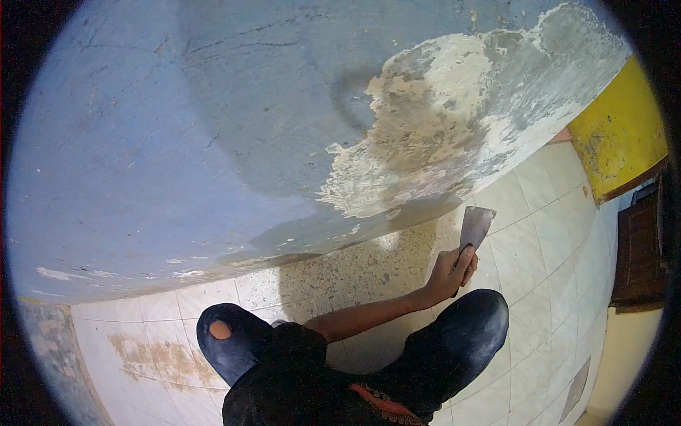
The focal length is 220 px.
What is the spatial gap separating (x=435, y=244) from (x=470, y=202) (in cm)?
23.9

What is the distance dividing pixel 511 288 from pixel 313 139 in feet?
3.035

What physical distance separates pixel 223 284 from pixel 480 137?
0.812m

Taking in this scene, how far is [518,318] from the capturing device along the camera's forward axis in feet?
1.979

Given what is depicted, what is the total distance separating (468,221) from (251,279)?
2.170ft

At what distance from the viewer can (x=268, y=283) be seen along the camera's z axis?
66.6 cm

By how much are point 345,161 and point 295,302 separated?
23.41 inches

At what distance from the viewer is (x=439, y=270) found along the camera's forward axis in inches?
13.39

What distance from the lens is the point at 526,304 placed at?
622 mm

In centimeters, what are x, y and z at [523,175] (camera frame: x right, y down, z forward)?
(87.7, -20.0, 76.7)

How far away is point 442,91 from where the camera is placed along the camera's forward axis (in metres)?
0.106

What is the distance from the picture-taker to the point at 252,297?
65.8 centimetres

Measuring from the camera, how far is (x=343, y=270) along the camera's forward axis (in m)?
0.673

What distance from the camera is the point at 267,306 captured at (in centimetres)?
64.8

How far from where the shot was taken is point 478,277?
667mm

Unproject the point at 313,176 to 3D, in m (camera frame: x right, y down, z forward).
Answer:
(-0.024, -0.034, 0.177)

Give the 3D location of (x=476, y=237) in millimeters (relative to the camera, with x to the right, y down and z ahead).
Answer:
(213, 32, 296)
